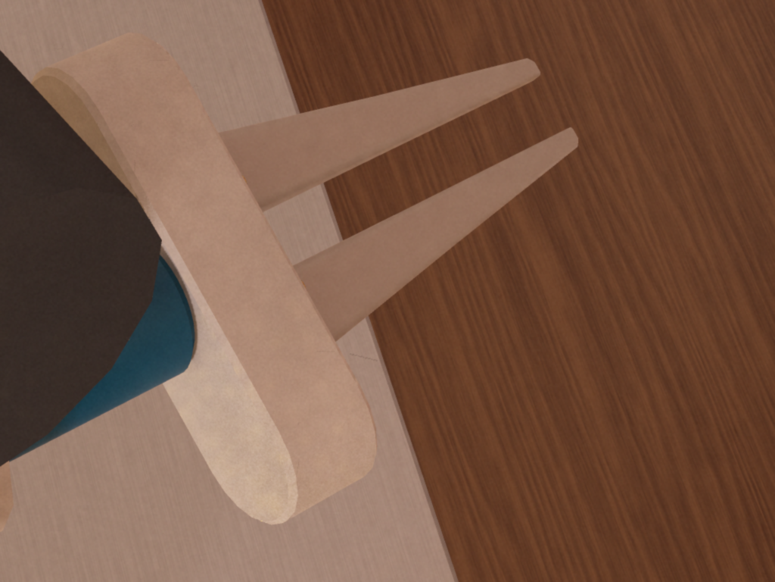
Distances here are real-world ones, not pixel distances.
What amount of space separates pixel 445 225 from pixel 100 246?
0.688ft

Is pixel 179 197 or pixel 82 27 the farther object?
pixel 82 27

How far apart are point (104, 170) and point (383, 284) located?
19.1 cm

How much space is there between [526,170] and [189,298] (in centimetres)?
13.1

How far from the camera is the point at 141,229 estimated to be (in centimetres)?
53.3

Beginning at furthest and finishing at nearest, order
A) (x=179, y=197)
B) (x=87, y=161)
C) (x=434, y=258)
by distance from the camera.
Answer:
(x=434, y=258) → (x=179, y=197) → (x=87, y=161)

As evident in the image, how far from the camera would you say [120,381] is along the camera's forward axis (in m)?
0.652

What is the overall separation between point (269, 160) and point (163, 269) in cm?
5.8

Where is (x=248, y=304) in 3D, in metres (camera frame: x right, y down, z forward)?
(-0.038, 0.004, 0.663)

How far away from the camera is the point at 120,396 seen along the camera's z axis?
0.657 m

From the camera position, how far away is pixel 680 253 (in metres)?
2.000

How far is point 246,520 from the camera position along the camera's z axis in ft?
3.323

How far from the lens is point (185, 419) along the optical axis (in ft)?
2.277

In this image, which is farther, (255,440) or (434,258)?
(434,258)

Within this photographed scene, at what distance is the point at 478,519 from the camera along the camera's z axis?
1867 millimetres

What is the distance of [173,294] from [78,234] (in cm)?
14.1

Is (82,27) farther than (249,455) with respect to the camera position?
Yes

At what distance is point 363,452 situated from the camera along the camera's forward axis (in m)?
0.673

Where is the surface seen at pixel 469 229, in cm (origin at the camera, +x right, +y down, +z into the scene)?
(2.5, -1.8, 72.4)

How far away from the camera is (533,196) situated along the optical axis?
202.8 cm

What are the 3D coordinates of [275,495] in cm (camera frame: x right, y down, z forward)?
(-3.1, 5.7, 66.9)

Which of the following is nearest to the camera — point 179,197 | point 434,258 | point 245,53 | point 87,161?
point 87,161

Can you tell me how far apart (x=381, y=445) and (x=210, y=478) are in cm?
7.4
